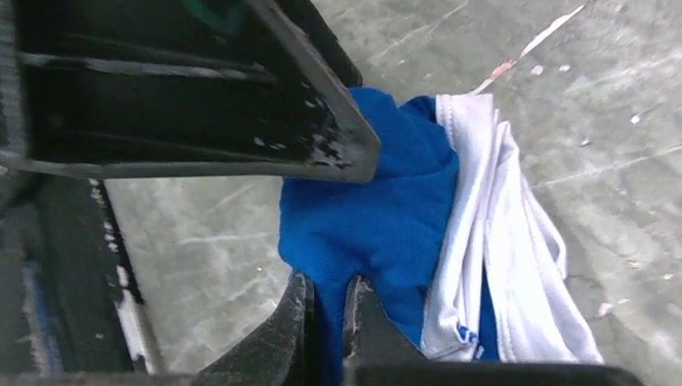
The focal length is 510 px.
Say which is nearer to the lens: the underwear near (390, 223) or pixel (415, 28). That's the underwear near (390, 223).
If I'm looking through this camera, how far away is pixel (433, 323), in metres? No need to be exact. Approximately 0.15 metres.
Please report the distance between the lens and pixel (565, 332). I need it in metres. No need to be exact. That's 0.13 metres.
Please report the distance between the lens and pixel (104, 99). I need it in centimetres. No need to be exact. It's 12 centimetres away.
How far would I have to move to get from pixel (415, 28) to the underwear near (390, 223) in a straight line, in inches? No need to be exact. About 4 inches apart.
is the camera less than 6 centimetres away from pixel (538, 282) no
